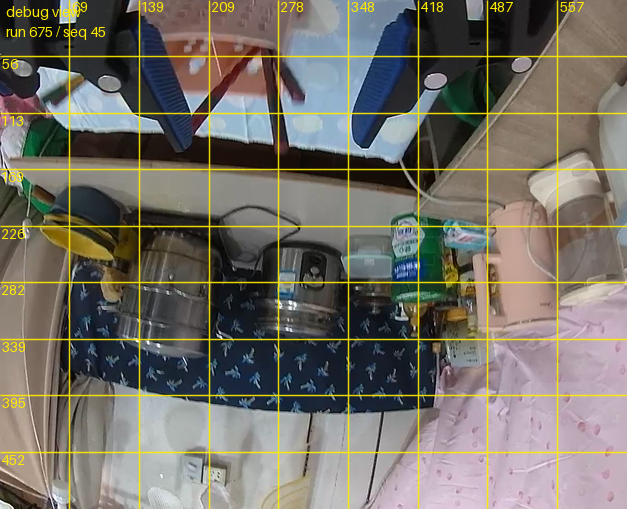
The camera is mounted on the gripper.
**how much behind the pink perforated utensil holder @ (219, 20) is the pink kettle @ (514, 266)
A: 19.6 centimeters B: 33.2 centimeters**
B

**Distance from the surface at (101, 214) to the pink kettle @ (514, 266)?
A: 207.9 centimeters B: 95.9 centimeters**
B

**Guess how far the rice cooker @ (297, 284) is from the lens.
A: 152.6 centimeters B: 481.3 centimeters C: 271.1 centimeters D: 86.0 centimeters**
D

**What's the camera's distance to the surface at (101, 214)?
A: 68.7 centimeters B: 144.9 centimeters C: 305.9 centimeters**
A

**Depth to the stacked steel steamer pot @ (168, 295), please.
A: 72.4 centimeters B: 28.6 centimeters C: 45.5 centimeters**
A

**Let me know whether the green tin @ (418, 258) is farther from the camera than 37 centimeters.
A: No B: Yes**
B

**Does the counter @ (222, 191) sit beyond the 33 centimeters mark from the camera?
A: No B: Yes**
B

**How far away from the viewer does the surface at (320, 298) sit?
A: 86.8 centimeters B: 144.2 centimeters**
A

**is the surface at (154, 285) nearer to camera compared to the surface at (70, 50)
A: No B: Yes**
A

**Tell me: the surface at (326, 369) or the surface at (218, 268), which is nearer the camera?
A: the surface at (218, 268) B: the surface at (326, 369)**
A

